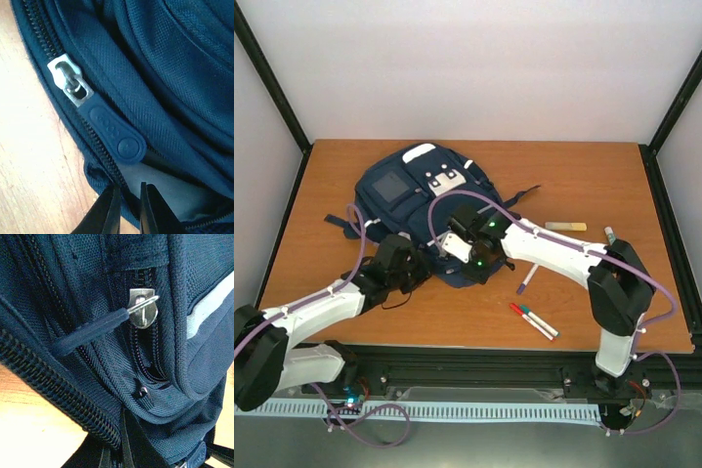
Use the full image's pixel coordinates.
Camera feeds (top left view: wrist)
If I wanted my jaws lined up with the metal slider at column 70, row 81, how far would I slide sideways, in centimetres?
left by 2.3
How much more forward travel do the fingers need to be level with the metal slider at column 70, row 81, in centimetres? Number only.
1.0
